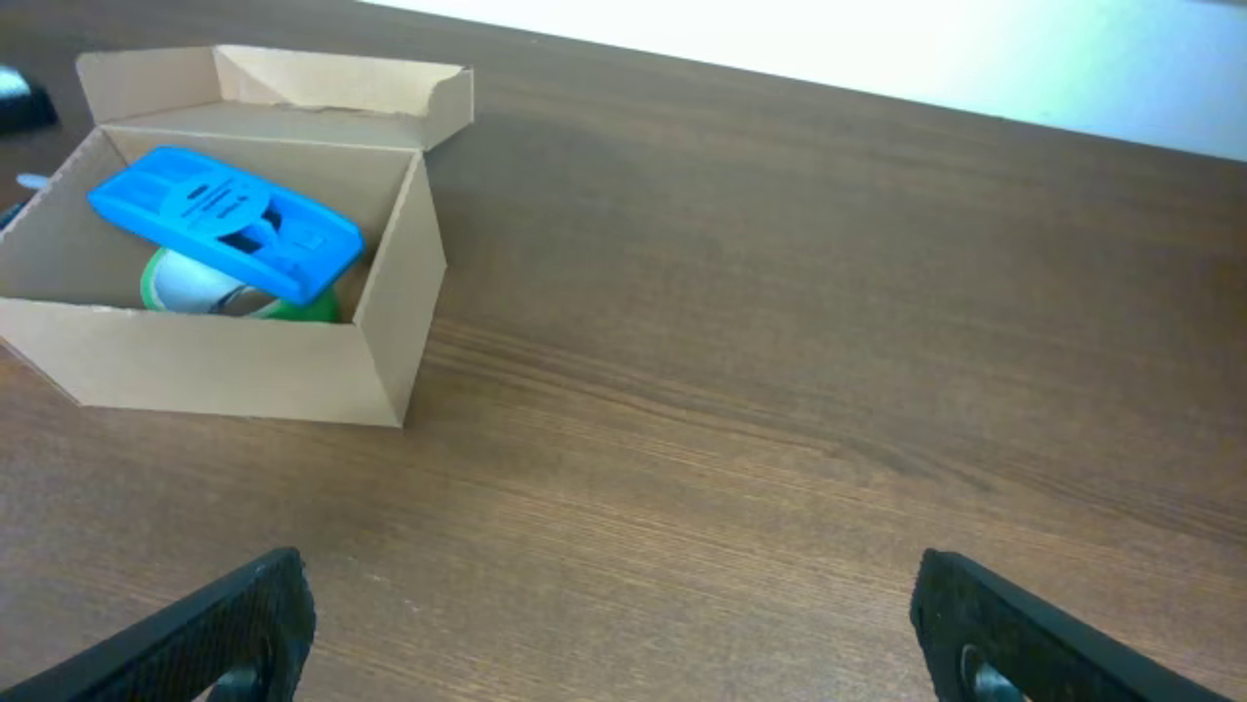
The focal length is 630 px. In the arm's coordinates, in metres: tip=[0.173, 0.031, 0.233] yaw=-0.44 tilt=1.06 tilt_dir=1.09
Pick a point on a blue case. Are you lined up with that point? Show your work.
Blue case: pixel (191, 203)
Spot straight below the gripper: below the image
Offset right in the image ≈ -0.220 m
Offset up in the image ≈ 0.229 m
Image right, in the arm's axes = (cos(yaw), sin(yaw)) = (cos(-0.44), sin(-0.44)) = (0.905, -0.426)
Image up, in the arm's axes = (-sin(yaw), cos(yaw)) = (0.426, 0.905)
Move = offset right × image right + offset up × image up = -0.220 × (0.905, -0.426) + 0.229 × (0.426, 0.905) = (-0.102, 0.301) m
Goal = tip + move = (0.173, 0.031) + (-0.102, 0.301) = (0.071, 0.332) m
Length of the move = √((-0.102)² + 0.301²) = 0.318 m
Lined up (within 0.02 m)? 0.318 ≥ 0.02, so no
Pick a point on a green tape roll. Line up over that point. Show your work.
Green tape roll: pixel (184, 285)
Spot straight below the gripper: below the image
Offset right in the image ≈ -0.235 m
Offset up in the image ≈ 0.209 m
Image right, in the arm's axes = (cos(yaw), sin(yaw)) = (cos(-0.44), sin(-0.44)) = (0.905, -0.426)
Image up, in the arm's axes = (-sin(yaw), cos(yaw)) = (0.426, 0.905)
Move = offset right × image right + offset up × image up = -0.235 × (0.905, -0.426) + 0.209 × (0.426, 0.905) = (-0.124, 0.289) m
Goal = tip + move = (0.173, 0.031) + (-0.124, 0.289) = (0.049, 0.320) m
Length of the move = √((-0.124)² + 0.289²) = 0.314 m
Lined up before the move (within 0.02 m)? 0.314 ≥ 0.02, so no
